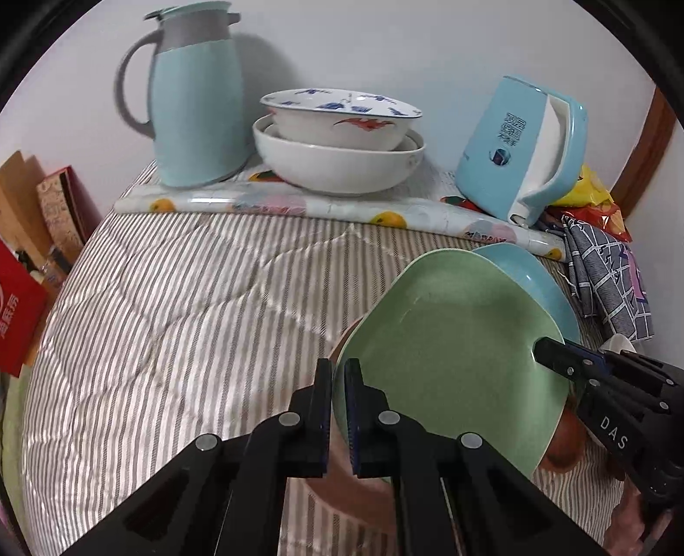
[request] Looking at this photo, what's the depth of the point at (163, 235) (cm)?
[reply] 23.1 centimeters
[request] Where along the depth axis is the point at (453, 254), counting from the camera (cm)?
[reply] 16.4 centimeters
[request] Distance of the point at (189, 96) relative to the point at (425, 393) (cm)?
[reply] 33.8 centimeters
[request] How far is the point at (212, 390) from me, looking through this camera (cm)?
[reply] 15.2 centimeters
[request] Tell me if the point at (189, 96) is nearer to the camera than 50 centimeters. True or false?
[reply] true
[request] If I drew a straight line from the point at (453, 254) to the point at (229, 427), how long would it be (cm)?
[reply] 18.4 centimeters
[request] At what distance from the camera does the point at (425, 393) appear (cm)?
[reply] 14.1 centimeters
